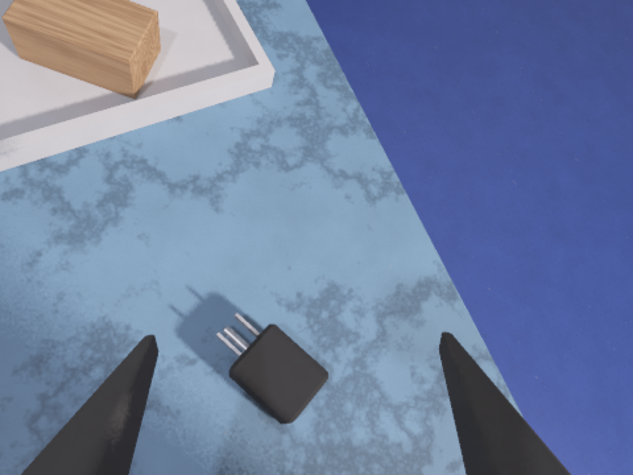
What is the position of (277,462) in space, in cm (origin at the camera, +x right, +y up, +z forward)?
(-1.9, -10.9, 25.6)

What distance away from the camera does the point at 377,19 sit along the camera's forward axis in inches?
49.58

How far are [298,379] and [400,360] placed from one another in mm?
68

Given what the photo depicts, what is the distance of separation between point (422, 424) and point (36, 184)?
0.783 ft

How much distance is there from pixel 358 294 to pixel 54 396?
0.16 meters

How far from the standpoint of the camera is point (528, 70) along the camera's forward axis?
51.41 inches

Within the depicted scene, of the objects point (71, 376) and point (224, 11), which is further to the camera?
point (224, 11)

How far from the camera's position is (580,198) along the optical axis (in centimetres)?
120.0

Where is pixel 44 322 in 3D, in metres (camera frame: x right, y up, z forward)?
(-0.131, -0.041, 0.255)

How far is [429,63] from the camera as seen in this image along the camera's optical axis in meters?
1.24

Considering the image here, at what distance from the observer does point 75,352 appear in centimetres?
25.3

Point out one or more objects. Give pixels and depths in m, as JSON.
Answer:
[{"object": "block", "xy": [87, 40], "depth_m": 0.273}, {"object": "tray", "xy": [8, 94], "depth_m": 0.289}, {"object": "plug", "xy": [274, 371], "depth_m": 0.244}]

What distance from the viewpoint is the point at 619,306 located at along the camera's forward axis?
1.12 m

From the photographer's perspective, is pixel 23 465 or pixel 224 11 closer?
pixel 23 465

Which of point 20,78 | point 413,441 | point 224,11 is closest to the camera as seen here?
point 413,441

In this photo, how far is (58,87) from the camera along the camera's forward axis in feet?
0.97

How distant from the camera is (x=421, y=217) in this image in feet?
3.58

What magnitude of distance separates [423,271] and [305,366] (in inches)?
3.93
